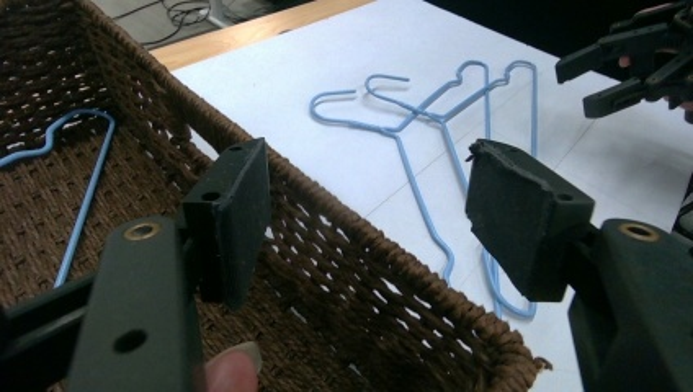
Query: Depth to the spot at (x=576, y=142), please. Roughly is fine.
Result: Roughly 40 cm from the viewpoint.
Query: Which has the larger distance to the camera, the spot at (x=384, y=164) or the spot at (x=576, y=124)?
Result: That's the spot at (x=576, y=124).
Query: camera distance: the spot at (x=482, y=226) less than the spot at (x=451, y=95)? (Y/N)
Result: Y
